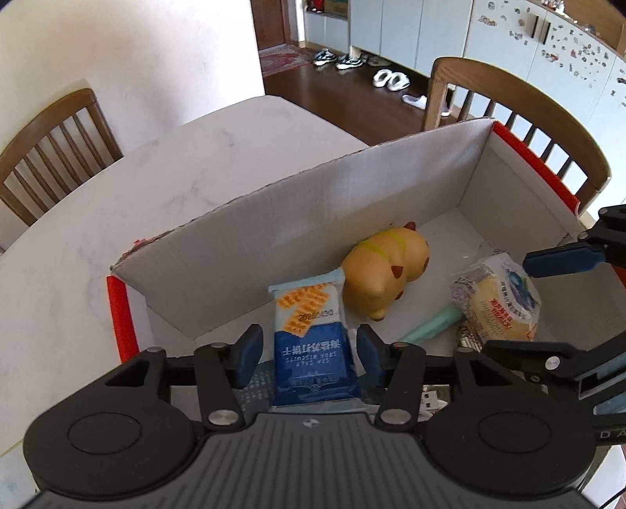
**Question:** Is the white cardboard box located at 352,204 out past 100 millimeters from the camera? Return a boolean.
**Answer:** true

**Question:** Determine whether the white marble-patterned table located at 148,204 is positioned farther from the camera than the spot at 357,74. Return a boolean.
**Answer:** false

**Question:** Can you tell how much farther the camera is from the yellow animal-shaped toy located at 385,274 than from the spot at 393,392?
**Answer:** Depth difference is 113 millimeters.

**Question:** Estimate the distance from the camera to the spot at 428,370.
**Answer:** 89 millimeters or so.

**Question:** Say the depth of the spot at 182,173.
**Answer:** Looks like 317 millimeters.

